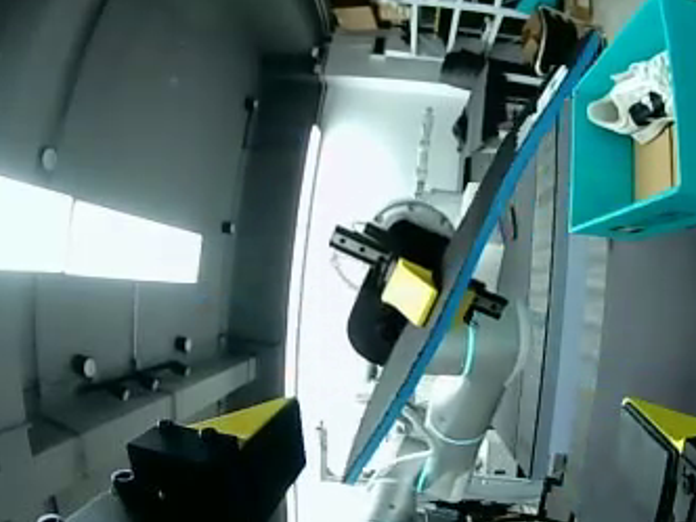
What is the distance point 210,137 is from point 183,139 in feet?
1.74

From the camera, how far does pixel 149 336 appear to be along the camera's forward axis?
3.60m

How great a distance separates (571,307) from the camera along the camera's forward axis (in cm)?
113.8

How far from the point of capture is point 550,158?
1.37 meters

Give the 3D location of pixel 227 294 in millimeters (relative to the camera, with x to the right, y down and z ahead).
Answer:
(-1489, 406, 5251)

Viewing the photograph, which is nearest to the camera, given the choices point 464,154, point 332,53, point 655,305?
point 655,305

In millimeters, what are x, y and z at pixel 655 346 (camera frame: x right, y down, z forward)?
(506, 154, 599)

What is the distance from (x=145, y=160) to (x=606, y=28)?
3.70 meters

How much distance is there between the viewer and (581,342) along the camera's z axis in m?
0.94

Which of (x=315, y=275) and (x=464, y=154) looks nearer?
(x=464, y=154)

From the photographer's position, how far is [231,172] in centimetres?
499.7

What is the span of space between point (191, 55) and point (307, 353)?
11.287 ft

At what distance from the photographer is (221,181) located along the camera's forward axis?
4792 millimetres

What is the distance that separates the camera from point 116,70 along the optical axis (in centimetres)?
267.1

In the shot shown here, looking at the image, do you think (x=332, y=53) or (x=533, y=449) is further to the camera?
(x=332, y=53)

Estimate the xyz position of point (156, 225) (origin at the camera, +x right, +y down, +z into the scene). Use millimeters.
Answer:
(-989, -166, 2091)

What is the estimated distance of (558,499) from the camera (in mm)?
1680

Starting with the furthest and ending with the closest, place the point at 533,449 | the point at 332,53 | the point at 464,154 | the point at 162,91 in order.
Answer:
the point at 332,53, the point at 464,154, the point at 162,91, the point at 533,449

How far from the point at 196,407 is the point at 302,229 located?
2.42m

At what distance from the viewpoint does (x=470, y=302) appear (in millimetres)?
317

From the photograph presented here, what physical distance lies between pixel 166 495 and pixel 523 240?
1710 millimetres

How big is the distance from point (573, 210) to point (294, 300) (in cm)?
455.8
